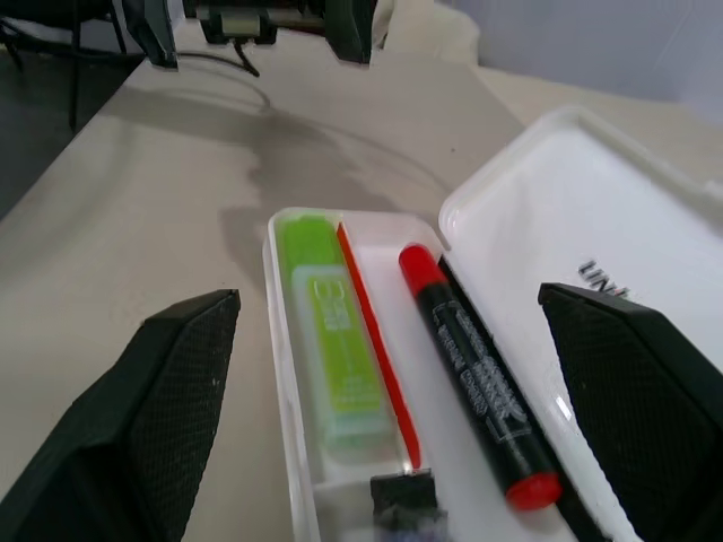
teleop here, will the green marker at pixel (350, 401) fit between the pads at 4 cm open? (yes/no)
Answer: yes
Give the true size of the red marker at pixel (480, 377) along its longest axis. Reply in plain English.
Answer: Maybe 12.4 cm.
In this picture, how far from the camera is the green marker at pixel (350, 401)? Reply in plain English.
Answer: Depth: 14.9 cm.
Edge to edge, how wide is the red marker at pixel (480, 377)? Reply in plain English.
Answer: Around 2.0 cm across.
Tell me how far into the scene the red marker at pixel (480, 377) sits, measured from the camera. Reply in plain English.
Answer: 16.5 cm.
